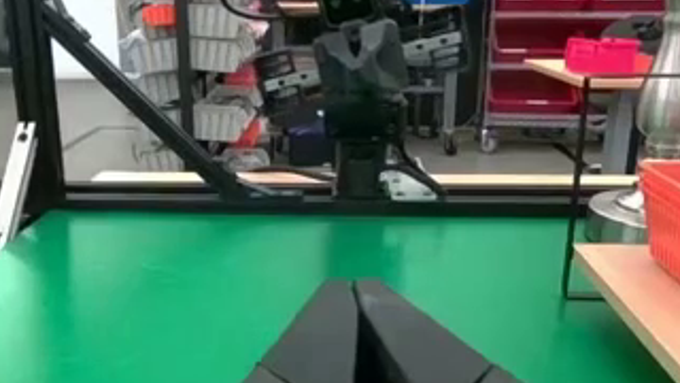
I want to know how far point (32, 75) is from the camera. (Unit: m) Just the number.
0.71

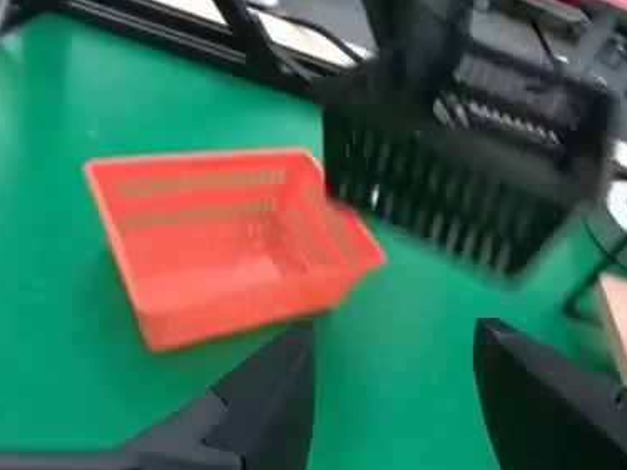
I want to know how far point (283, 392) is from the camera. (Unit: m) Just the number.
0.07

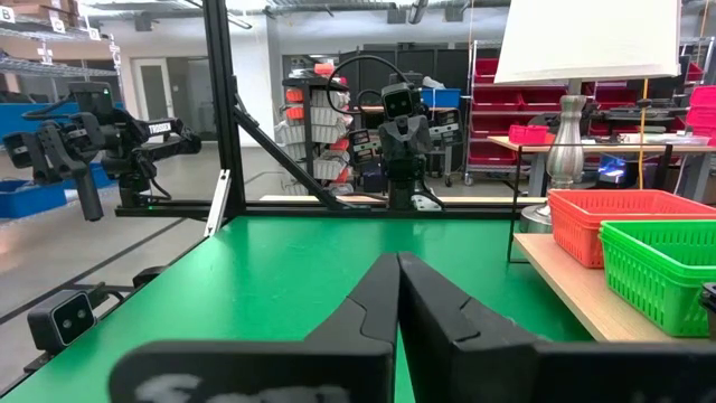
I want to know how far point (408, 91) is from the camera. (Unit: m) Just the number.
0.58

